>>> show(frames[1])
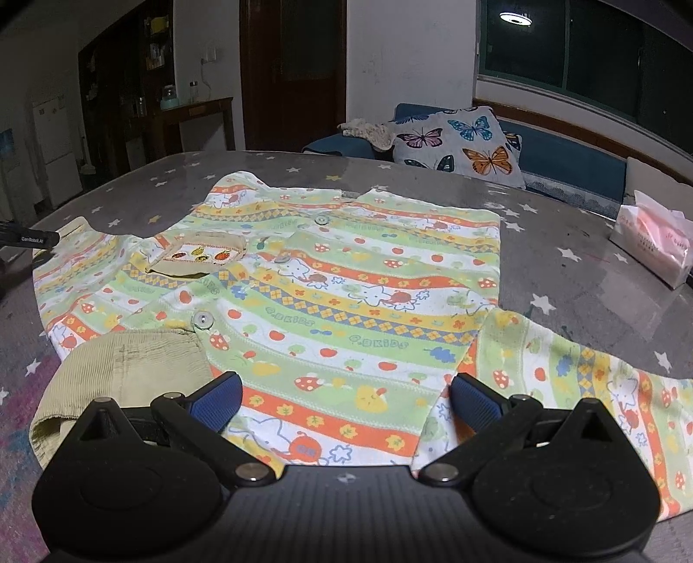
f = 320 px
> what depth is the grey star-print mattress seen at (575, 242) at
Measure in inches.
12.1 in.
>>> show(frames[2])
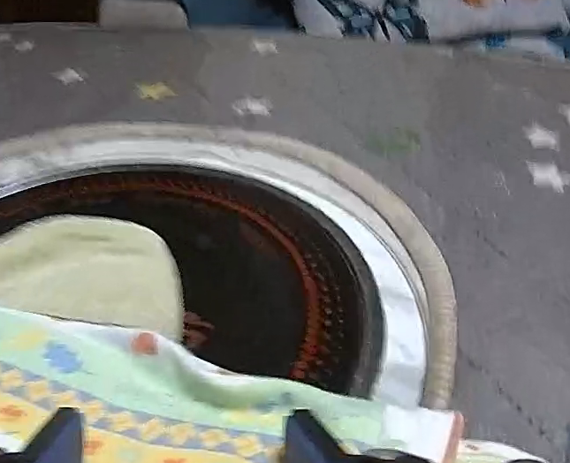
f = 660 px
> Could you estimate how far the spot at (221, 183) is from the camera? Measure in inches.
The camera is 13.2 in from the spot at (221, 183).
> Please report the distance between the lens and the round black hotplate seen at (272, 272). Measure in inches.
Somewhere near 10.9 in.
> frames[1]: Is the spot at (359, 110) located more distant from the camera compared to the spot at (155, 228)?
Yes
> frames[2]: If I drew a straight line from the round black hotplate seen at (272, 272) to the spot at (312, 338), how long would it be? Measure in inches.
Best guess: 1.7 in.
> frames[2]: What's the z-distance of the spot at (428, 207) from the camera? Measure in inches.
Estimated at 12.2 in.
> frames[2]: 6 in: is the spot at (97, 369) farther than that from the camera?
Yes
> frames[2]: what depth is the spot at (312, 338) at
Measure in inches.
Somewhere near 9.5 in.
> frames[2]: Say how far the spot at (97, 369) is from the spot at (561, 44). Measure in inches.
Roughly 59.7 in.
